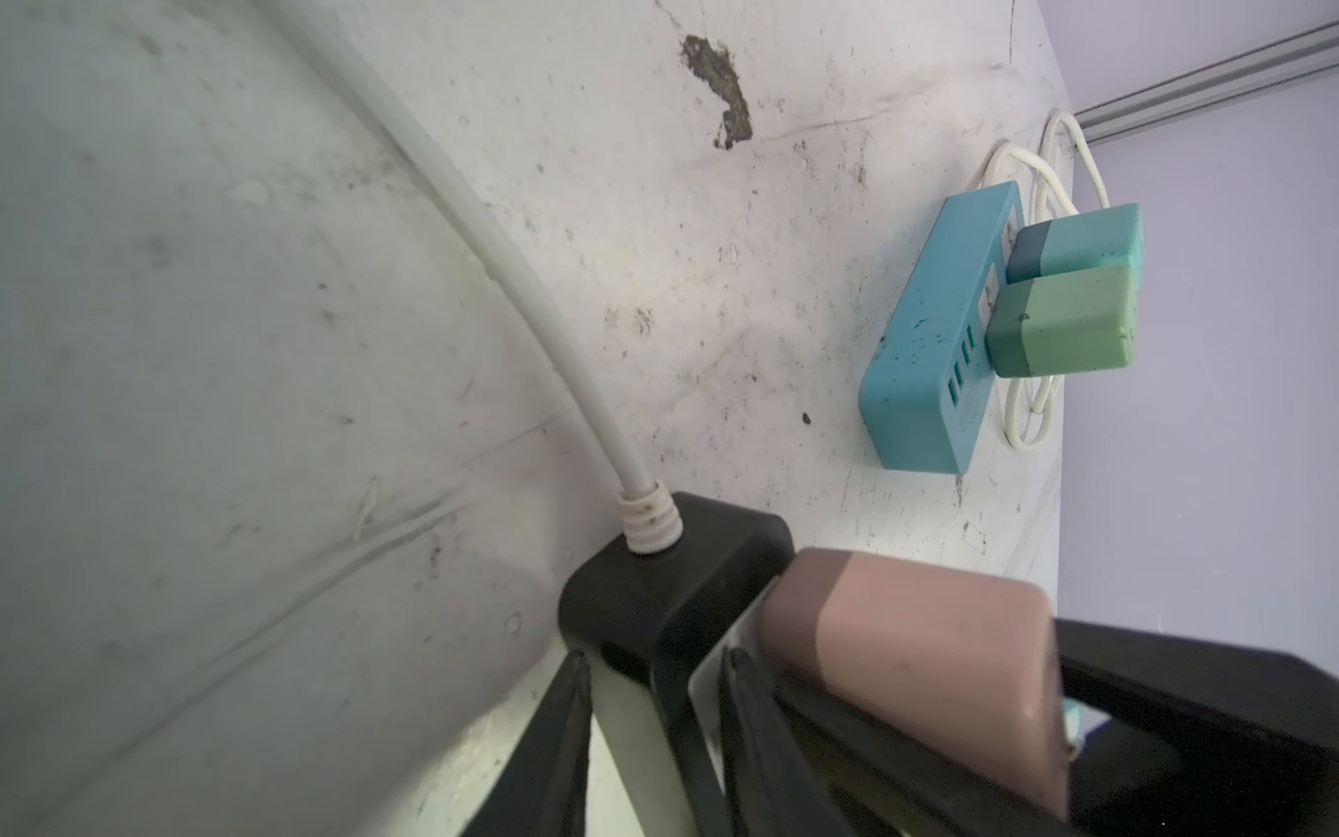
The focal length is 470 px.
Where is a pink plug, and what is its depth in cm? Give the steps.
Pixel: (905, 644)
Endpoints: (902, 732), (985, 574)
Size in the image = √((985 - 902)² + (732 - 574)²) = 178 px
Real size ≈ 2.9 cm
Distance from the camera = focal length × real size / size in the image = 470 × 2.9 / 178 = 7.7 cm
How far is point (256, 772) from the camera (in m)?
0.073
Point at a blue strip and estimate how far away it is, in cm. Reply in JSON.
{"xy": [935, 334], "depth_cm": 19.8}
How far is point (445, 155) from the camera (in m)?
0.089
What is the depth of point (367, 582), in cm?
8.2
